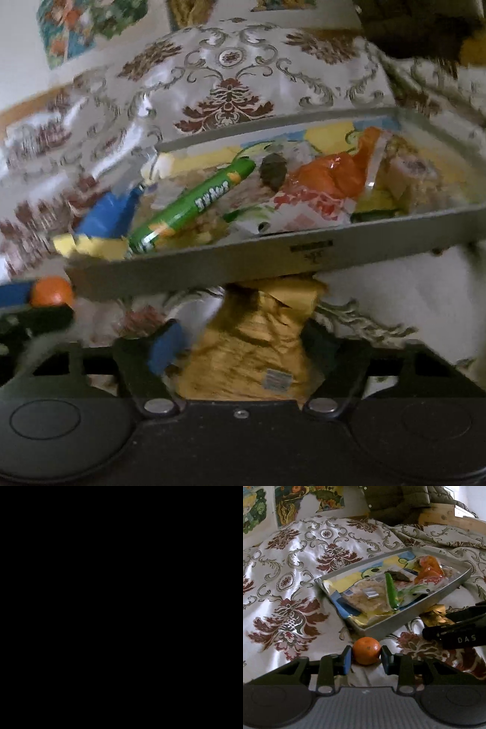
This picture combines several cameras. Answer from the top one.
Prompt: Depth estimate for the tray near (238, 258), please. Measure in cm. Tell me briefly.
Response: 16 cm, roughly.

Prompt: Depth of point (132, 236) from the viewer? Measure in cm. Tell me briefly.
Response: Roughly 17 cm.

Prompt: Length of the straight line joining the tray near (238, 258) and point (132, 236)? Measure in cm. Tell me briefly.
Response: 7 cm or so.

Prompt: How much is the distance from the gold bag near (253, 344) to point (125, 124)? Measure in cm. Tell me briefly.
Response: It's about 44 cm.

